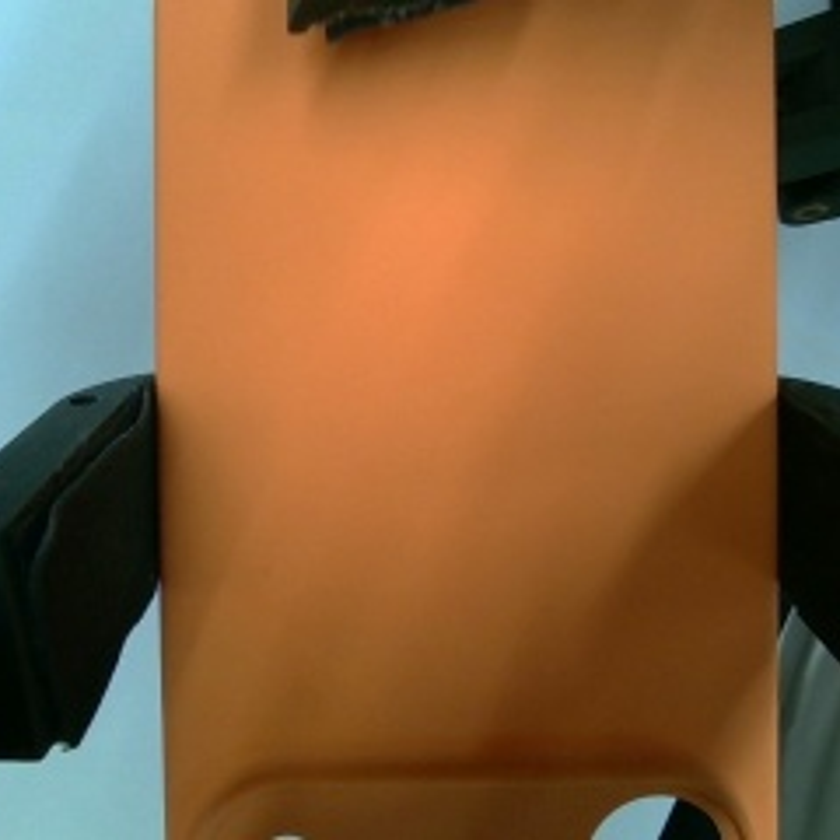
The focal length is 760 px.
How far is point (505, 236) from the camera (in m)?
0.085
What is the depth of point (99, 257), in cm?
18.9
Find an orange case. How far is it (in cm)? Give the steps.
Position in the image: (467, 222)
Edge pixels: (166, 420), (771, 420)
Size in pixels = 771 - 166 = 605 px
Real size ≈ 6.8 cm
Distance = focal length × real size / size in pixels = 760 × 6.8 / 605 = 8.5 cm
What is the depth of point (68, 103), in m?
0.187
